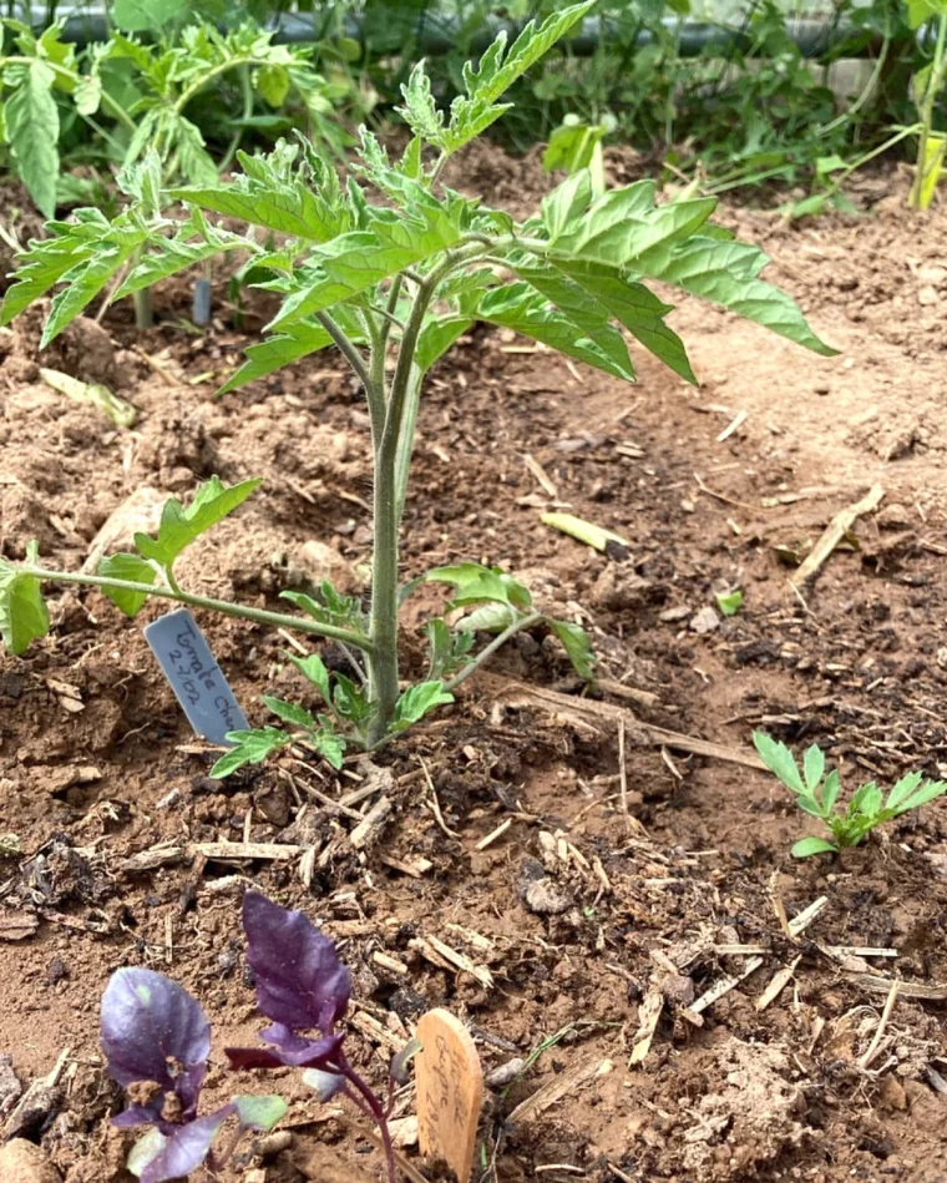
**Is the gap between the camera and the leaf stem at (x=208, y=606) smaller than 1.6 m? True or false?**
true

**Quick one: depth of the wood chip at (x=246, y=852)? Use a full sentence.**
The wood chip at (x=246, y=852) appears at a camera distance of 0.678 m.

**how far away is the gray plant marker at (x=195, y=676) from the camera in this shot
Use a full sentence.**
The distance between the lens and the gray plant marker at (x=195, y=676) is 0.710 m.

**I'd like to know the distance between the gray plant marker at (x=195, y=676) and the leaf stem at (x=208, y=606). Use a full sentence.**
The Euclidean distance from the gray plant marker at (x=195, y=676) to the leaf stem at (x=208, y=606) measures 0.056 m.

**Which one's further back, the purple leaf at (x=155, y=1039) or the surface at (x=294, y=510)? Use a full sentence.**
As for the purple leaf at (x=155, y=1039) and the surface at (x=294, y=510), the farther away is the surface at (x=294, y=510).

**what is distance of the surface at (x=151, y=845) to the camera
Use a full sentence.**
Measured from the camera, the surface at (x=151, y=845) is 0.680 m away.

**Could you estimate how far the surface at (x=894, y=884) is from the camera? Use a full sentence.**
Looking through the camera, the surface at (x=894, y=884) is about 0.698 m away.

